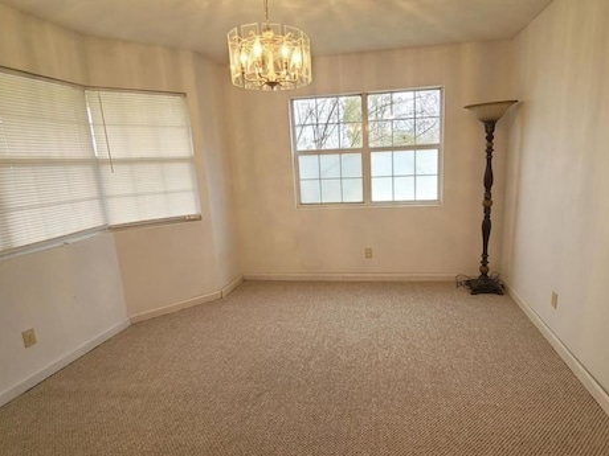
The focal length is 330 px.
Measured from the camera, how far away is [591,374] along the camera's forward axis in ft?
5.73

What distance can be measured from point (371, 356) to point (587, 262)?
1.49 m

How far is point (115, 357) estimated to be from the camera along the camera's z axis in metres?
2.65

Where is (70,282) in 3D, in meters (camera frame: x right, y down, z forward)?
(-1.74, 0.41, 2.69)

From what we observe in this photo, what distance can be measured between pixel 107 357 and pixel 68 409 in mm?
542

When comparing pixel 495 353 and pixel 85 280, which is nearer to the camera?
pixel 495 353

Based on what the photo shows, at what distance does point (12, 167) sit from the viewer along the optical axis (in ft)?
7.81

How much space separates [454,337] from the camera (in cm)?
243

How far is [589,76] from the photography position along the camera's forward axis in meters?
1.77

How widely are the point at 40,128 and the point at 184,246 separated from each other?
140cm

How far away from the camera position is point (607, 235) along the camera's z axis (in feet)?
5.31

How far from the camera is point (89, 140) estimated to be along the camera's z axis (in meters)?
2.89

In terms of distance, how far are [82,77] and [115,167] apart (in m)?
0.72

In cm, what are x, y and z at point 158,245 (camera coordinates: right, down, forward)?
(-134, 16, 324)

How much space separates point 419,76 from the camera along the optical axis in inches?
126

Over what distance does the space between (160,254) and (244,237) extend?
101cm

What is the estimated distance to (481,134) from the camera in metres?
3.14

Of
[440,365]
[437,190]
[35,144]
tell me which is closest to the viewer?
[440,365]

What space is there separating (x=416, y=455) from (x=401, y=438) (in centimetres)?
11

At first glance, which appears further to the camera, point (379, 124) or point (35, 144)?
point (379, 124)

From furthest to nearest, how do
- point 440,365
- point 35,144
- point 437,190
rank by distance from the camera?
point 437,190 > point 35,144 > point 440,365

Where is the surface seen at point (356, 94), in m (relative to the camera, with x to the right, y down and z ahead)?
(0.58, -1.42, 3.45)
